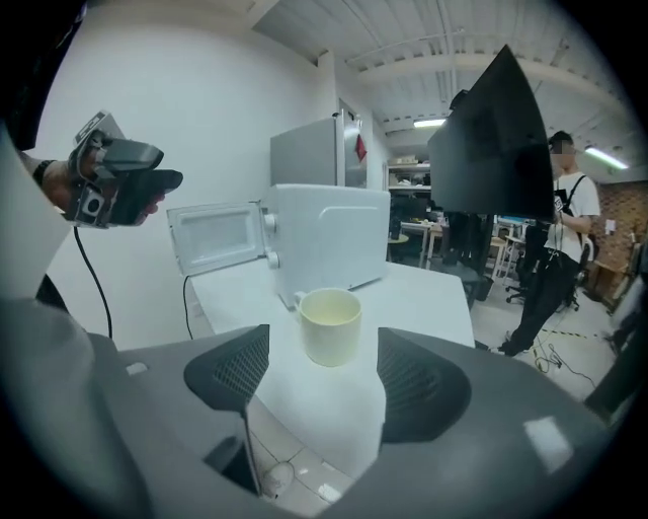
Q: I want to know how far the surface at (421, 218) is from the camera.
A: 95.1 in
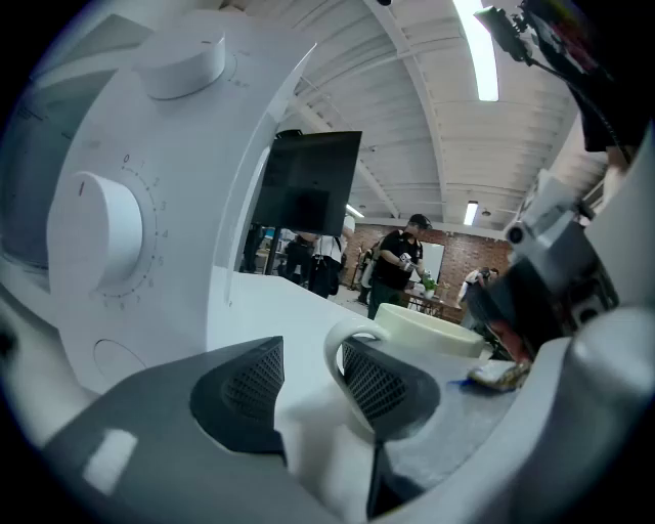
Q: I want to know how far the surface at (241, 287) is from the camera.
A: 14.4 in
